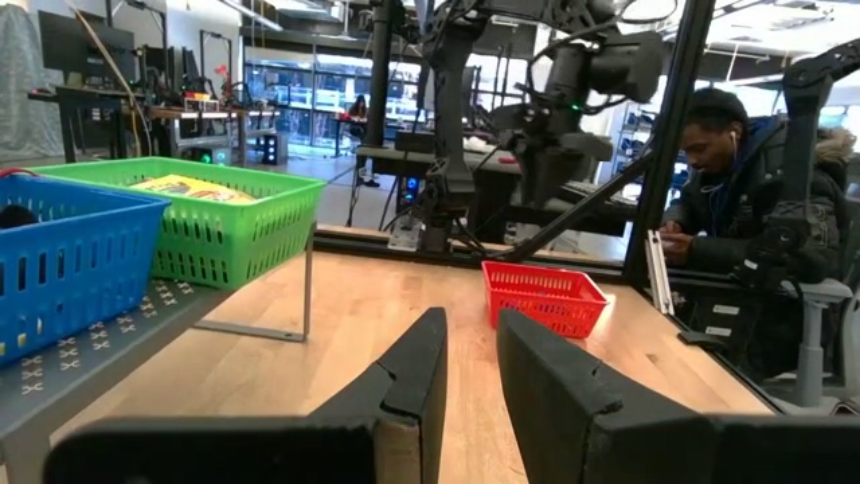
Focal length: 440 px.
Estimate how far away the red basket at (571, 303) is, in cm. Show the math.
Actual size ≈ 14.3 cm
Edge pixels: (487, 293), (604, 308)
Size in the image = √((604 - 487)² + (308 - 293)²) = 118 px
Distance from the camera = focal length × actual size / size in the image = 440 × 14.3 / 118 = 53.3 cm
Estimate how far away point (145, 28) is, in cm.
401.9
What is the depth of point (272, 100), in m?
4.393
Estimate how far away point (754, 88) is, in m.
4.138
